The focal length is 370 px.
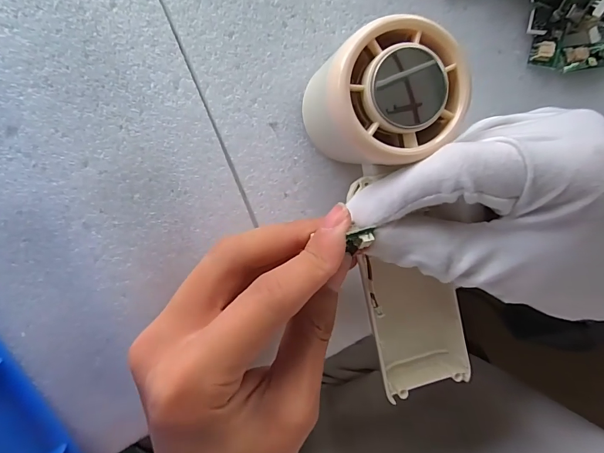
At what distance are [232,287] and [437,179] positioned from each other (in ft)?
0.28

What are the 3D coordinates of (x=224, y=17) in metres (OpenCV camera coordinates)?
(-0.037, -0.100, 0.165)

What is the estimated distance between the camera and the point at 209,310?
0.460ft

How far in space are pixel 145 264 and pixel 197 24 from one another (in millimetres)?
118

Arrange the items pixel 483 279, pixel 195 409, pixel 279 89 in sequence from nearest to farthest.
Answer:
pixel 195 409 < pixel 483 279 < pixel 279 89

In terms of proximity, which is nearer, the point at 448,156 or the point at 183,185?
the point at 448,156

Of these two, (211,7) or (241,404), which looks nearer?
(241,404)

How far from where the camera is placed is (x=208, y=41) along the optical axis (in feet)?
0.54

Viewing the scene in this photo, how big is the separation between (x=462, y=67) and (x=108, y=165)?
15.6 centimetres

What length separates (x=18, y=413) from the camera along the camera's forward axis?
16.0 centimetres

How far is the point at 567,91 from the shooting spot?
22.0cm

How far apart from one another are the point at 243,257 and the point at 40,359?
0.385 ft

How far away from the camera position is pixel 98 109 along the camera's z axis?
158mm

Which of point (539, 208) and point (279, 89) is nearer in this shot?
point (539, 208)

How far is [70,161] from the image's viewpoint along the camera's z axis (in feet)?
0.52

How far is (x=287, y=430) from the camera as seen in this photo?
0.14 metres

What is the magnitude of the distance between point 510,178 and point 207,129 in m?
0.13

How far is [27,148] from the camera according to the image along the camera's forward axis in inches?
6.02

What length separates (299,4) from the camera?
0.17m

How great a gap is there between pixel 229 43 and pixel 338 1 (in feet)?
0.20

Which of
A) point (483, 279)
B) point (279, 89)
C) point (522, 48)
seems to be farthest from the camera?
point (522, 48)

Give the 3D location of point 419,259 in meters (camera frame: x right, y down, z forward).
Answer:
(0.046, 0.013, 0.157)

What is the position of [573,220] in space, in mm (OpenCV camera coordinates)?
(93, -3, 139)
